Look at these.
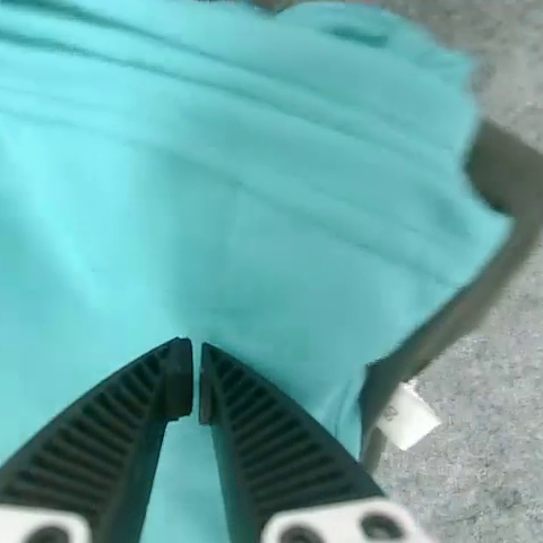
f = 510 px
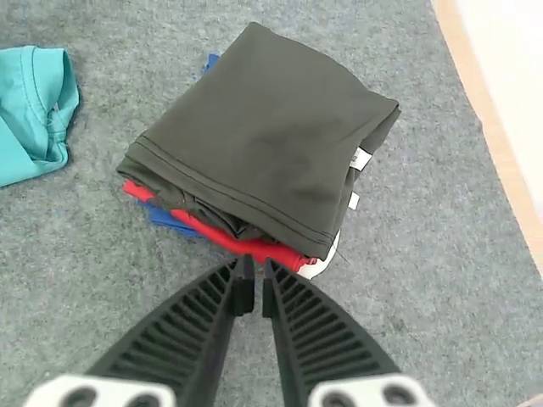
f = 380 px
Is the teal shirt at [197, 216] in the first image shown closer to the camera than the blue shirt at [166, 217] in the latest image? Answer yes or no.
yes
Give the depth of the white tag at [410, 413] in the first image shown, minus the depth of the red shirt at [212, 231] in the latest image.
-0.143 m
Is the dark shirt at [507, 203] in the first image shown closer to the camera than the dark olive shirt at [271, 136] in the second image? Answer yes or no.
yes
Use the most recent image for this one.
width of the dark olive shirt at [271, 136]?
0.142 m
